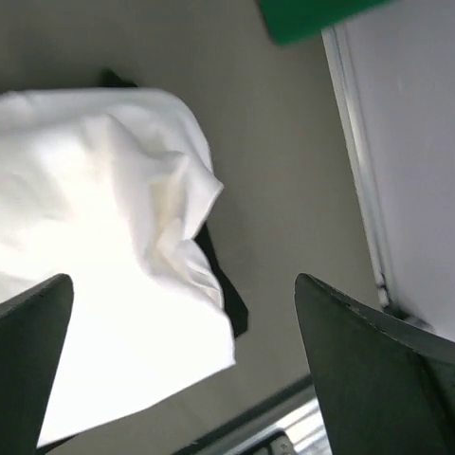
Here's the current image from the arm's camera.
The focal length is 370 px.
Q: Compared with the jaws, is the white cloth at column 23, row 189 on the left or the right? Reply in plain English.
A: Left for the white cloth at column 23, row 189.
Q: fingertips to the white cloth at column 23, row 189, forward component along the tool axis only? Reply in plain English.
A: Still 0.056 m.
